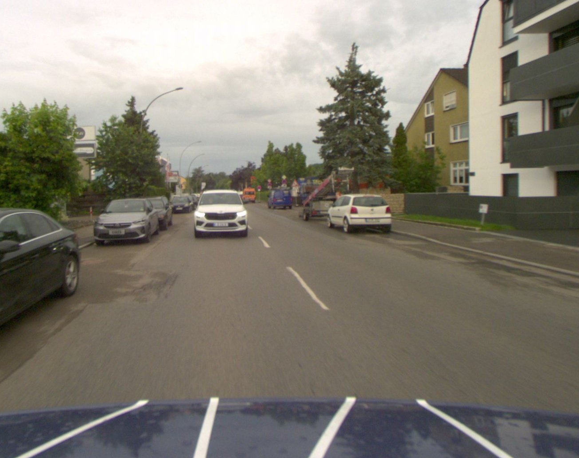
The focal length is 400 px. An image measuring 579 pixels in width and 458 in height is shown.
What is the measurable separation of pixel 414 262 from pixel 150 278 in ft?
19.8

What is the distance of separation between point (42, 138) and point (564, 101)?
19.8 meters

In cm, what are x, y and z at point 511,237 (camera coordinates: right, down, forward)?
(675, 19, 1439)

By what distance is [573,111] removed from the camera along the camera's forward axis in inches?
632

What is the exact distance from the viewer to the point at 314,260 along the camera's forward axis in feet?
33.3

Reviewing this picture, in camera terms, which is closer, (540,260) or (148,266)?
(148,266)

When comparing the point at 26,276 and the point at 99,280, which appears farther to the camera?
the point at 99,280

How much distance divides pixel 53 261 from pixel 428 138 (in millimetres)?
36377

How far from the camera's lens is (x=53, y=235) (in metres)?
5.51

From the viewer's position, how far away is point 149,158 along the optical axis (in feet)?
91.9

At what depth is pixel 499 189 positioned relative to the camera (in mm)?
21999

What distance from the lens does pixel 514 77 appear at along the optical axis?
18.2 metres

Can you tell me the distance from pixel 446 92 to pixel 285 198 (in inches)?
626

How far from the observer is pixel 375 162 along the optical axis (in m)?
29.9

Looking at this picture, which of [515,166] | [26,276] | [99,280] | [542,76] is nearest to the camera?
[26,276]

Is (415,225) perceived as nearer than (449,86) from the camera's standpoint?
Yes

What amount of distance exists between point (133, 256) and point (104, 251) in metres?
1.73

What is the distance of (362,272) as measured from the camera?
8872mm

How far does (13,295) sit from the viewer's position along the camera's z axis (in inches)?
159

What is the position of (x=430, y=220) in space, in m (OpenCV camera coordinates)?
(5.94, -0.48, 19.48)

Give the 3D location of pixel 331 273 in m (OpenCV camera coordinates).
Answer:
(0.72, 0.88, 8.58)

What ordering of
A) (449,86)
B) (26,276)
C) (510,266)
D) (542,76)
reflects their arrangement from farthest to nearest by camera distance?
(449,86) → (542,76) → (510,266) → (26,276)

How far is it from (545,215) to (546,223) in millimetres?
286
